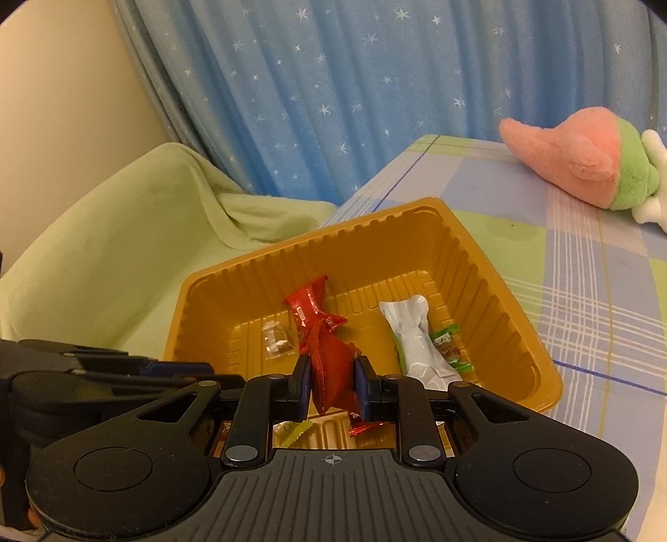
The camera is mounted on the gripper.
camera to the point at (265, 416) distance pls
A. 7.2cm
B. 3.4cm
A.
Estimate depth: the point at (508, 242).
A. 52.4cm
B. 30.3cm
B.
Say how far the point at (132, 88) is from the point at (265, 416).
A. 142.9cm
B. 83.8cm
A.
Estimate, in the real 3D scene, the distance from the point at (508, 242) to the point at (353, 280).
A. 39.0cm
B. 26.4cm
C. 12.1cm
D. 17.9cm
D.
How much distance separates the camera from the point at (132, 88)?
A. 88.6cm
B. 164.2cm
A.
40cm — is the point at (353, 280) closer than that to the camera?
A. No
B. Yes
B.
Can you tell how far the point at (313, 43) is from the camera?
A. 35.8cm
B. 55.0cm
B.
Determine whether the point at (159, 155) is positioned at a distance of less than 37cm from the camera.
A. Yes
B. No
B.
